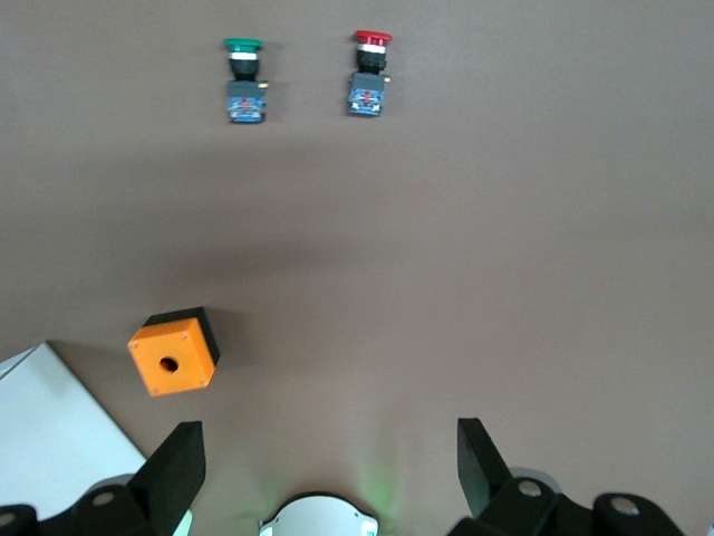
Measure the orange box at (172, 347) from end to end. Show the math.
Actual span ≈ 9.8 cm
Opposite edges: (166, 313), (181, 391)
Span in pixels = sqrt((181 - 166)^2 + (391 - 313)^2) = 79 px
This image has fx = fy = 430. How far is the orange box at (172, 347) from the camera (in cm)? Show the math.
Depth = focal length * actual span / span in pixels = 430 * 9.8 / 79 = 53.3 cm
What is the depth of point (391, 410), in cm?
62.0
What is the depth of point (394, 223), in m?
0.52
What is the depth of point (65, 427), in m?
0.52
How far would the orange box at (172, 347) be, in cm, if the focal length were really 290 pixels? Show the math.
Depth = focal length * actual span / span in pixels = 290 * 9.8 / 79 = 36.0 cm
